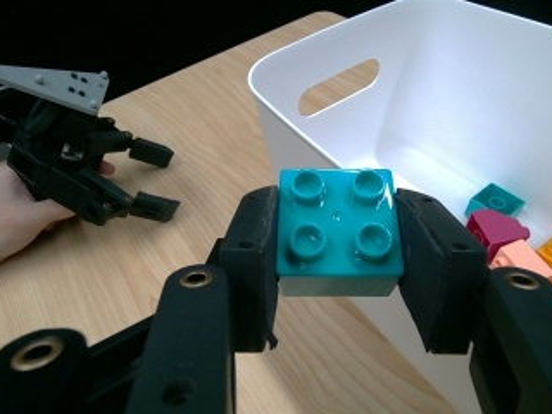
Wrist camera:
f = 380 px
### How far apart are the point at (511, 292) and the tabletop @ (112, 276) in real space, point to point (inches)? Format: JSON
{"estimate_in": 12.9}

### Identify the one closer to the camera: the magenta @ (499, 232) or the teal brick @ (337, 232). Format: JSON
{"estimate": "teal brick"}

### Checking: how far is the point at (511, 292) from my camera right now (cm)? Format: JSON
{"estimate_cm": 6.3}

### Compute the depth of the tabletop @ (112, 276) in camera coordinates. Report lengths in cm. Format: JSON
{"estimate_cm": 33.3}

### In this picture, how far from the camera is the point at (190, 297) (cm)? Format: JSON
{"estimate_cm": 6.6}

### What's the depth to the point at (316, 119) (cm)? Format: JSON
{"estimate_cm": 29.8}

